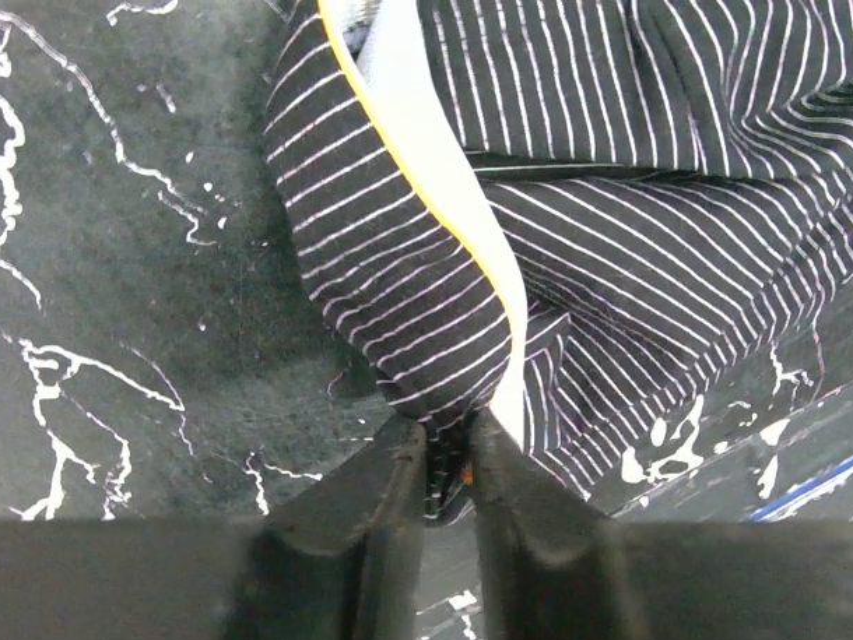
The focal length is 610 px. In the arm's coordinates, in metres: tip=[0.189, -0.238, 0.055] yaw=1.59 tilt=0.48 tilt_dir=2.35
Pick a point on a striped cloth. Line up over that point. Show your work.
Striped cloth: at (712, 146)
Going straight down, the gripper lands at: (446, 413)
Gap right in the image: about 0.080 m
Gap up in the image: about 0.055 m
Image right, in the arm's axes = (cos(yaw), sin(yaw)) = (cos(1.59), sin(1.59)) = (-0.019, 1.000)
Image up, in the arm's axes = (-sin(yaw), cos(yaw)) = (-1.000, -0.019)
Move = gap right * image right + gap up * image up = 0.080 * (-0.019, 1.000) + 0.055 * (-1.000, -0.019) = (-0.057, 0.079) m
Goal = tip + move = (0.189, -0.238) + (-0.057, 0.079) = (0.132, -0.159) m
Distance to move = sqrt((-0.057)^2 + 0.079^2) = 0.097 m
Lined up before the move (within 0.02 m)? 0.097 >= 0.02, so no
